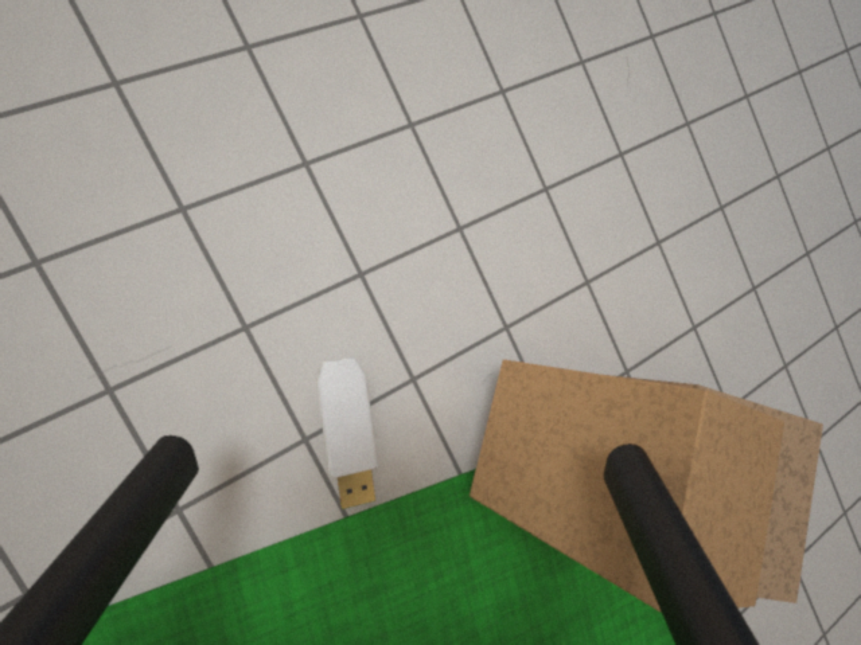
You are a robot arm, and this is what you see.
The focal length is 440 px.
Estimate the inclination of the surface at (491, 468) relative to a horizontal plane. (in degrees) 75 degrees
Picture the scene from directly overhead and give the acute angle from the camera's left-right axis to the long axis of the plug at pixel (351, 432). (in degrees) 82 degrees
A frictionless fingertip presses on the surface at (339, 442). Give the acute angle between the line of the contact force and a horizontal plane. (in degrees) 90 degrees
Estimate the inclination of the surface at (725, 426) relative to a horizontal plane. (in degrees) 15 degrees
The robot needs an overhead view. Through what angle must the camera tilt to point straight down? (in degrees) 17 degrees
